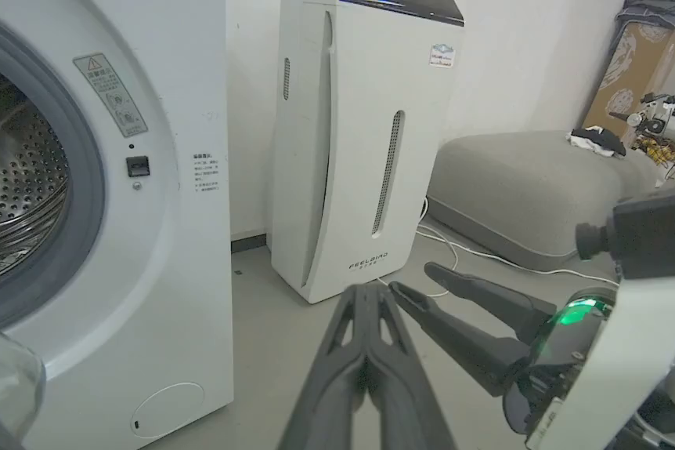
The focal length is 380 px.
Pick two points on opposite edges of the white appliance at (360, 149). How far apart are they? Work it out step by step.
Real span ≈ 39.6 cm
Edges: (275, 145), (435, 154)
Span in pixels = √((435 - 275)² + (154 - 145)²) = 160 px
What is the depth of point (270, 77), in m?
0.961
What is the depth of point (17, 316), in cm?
40.9
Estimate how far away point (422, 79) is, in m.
0.823
